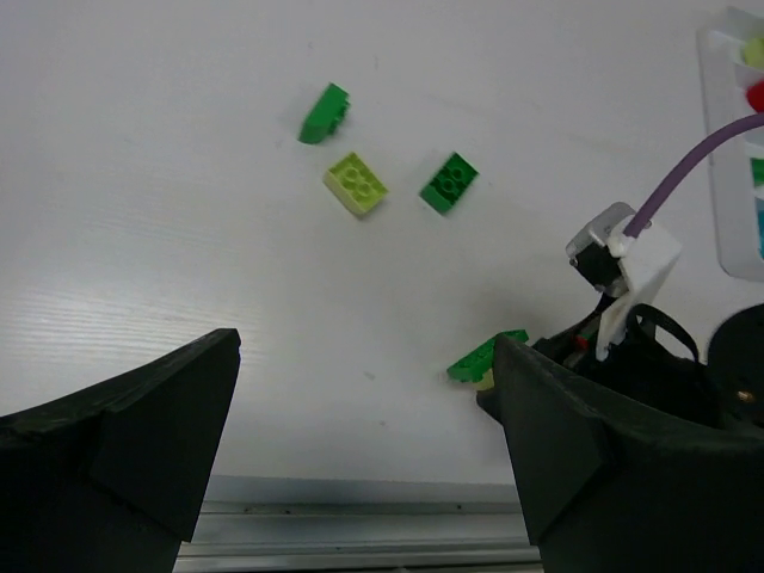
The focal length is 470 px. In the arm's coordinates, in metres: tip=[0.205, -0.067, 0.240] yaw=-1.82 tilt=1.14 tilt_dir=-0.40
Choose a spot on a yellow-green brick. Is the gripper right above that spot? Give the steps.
Yellow-green brick: at (356, 184)
Where the gripper would land: (282, 377)
Gap right in the image ≈ 0.050 m
Gap up in the image ≈ 0.162 m
Image right, in the arm's axes = (cos(yaw), sin(yaw)) = (cos(-1.82), sin(-1.82)) = (-0.247, -0.969)
Image up, in the arm's axes = (-sin(yaw), cos(yaw)) = (0.969, -0.247)
Move = gap right × image right + gap up × image up = 0.050 × (-0.247, -0.969) + 0.162 × (0.969, -0.247) = (0.145, -0.088) m
Target = tip + move = (0.205, -0.067) + (0.145, -0.088) = (0.350, -0.155) m
Distance to move = √(0.145² + (-0.088)²) = 0.170 m
Lined up (within 0.02 m)? 0.170 ≥ 0.02, so no
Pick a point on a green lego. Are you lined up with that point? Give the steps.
Green lego: at (324, 114)
Where the gripper would land: (282, 377)
Gap right in the image ≈ 0.016 m
Gap up in the image ≈ 0.212 m
Image right, in the arm's axes = (cos(yaw), sin(yaw)) = (cos(-1.82), sin(-1.82)) = (-0.247, -0.969)
Image up, in the arm's axes = (-sin(yaw), cos(yaw)) = (0.969, -0.247)
Move = gap right × image right + gap up × image up = 0.016 × (-0.247, -0.969) + 0.212 × (0.969, -0.247) = (0.201, -0.068) m
Target = tip + move = (0.205, -0.067) + (0.201, -0.068) = (0.406, -0.135) m
Distance to move = √(0.201² + (-0.068)²) = 0.212 m
Lined up (within 0.02 m)? 0.212 ≥ 0.02, so no
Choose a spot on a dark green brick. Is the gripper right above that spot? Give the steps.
Dark green brick: at (449, 183)
Where the gripper would land: (282, 377)
Gap right in the image ≈ 0.135 m
Gap up in the image ≈ 0.175 m
Image right, in the arm's axes = (cos(yaw), sin(yaw)) = (cos(-1.82), sin(-1.82)) = (-0.247, -0.969)
Image up, in the arm's axes = (-sin(yaw), cos(yaw)) = (0.969, -0.247)
Move = gap right × image right + gap up × image up = 0.135 × (-0.247, -0.969) + 0.175 × (0.969, -0.247) = (0.136, -0.174) m
Target = tip + move = (0.205, -0.067) + (0.136, -0.174) = (0.341, -0.241) m
Distance to move = √(0.136² + (-0.174)²) = 0.221 m
Lined up (within 0.02 m)? 0.221 ≥ 0.02, so no
